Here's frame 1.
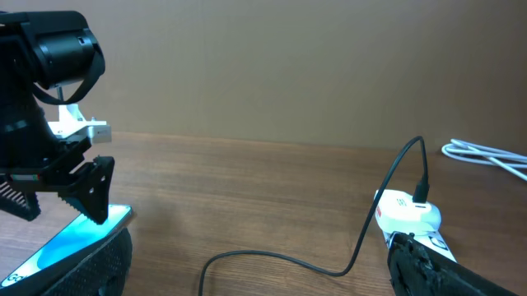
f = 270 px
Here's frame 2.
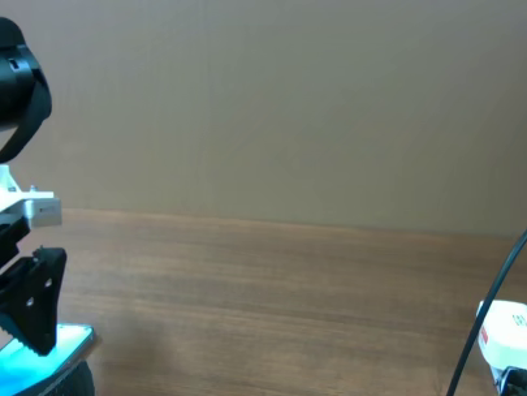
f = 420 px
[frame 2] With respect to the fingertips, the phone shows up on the left side of the frame.
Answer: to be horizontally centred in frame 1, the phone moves right.
